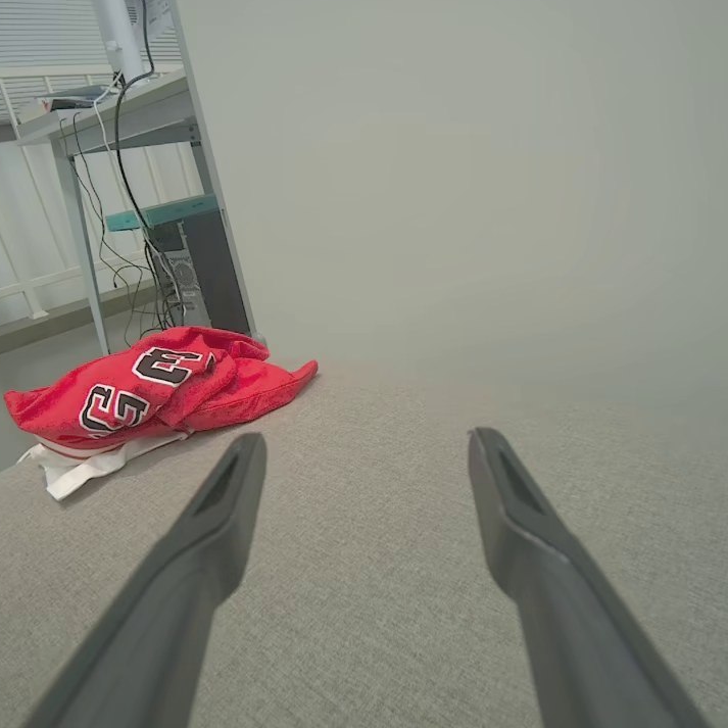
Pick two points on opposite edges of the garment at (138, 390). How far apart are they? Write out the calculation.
Physical size ≈ 20.4 cm
Endpoints: (15, 420), (265, 361)
Apparent size = sqrt((265 - 15)^2 + (420 - 361)^2) = 257 px
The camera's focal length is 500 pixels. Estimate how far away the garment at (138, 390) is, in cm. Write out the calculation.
Depth = focal length * physical size / apparent size = 500 * 20.4 / 257 = 39.7 cm
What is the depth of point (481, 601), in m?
0.21
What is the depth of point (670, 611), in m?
0.19
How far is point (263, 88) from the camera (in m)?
0.81
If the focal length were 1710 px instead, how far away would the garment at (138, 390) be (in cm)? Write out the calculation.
Depth = focal length * physical size / apparent size = 1710 * 20.4 / 257 = 135.7 cm
